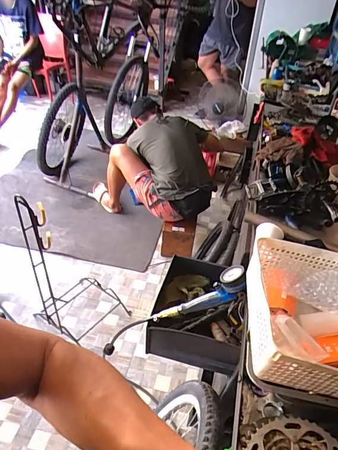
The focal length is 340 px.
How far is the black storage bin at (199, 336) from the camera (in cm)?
102.1
